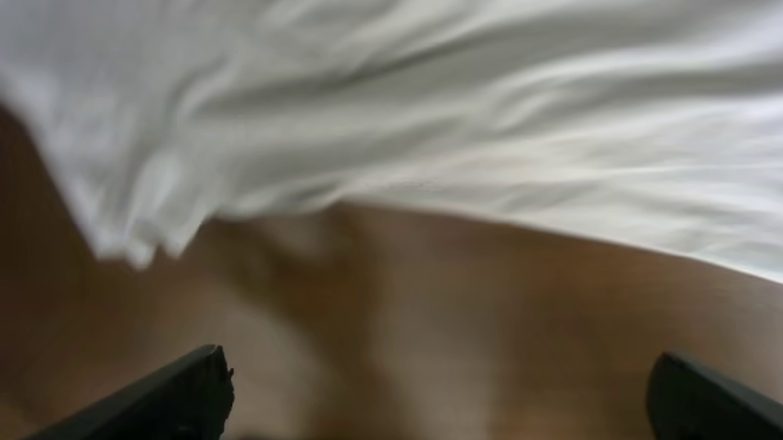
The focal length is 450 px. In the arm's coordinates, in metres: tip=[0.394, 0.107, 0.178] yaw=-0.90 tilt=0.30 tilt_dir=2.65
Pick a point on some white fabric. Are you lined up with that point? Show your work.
White fabric: pixel (628, 101)
Going straight down, the gripper lands at: (532, 100)
Gap right in the image ≈ 0.049 m
Gap up in the image ≈ 0.004 m
Image right, in the arm's axes = (cos(yaw), sin(yaw)) = (cos(-0.90), sin(-0.90)) = (0.622, -0.783)
Image up, in the arm's axes = (-sin(yaw), cos(yaw)) = (0.783, 0.622)
Move = gap right * image right + gap up * image up = 0.049 * (0.622, -0.783) + 0.004 * (0.783, 0.622) = (0.034, -0.036) m
New position = tip + move = (0.394, 0.107) + (0.034, -0.036) = (0.428, 0.071) m
Length of the move = sqrt(0.034^2 + (-0.036)^2) = 0.050 m
Lined up (within 0.02 m)? 0.050 >= 0.02, so no
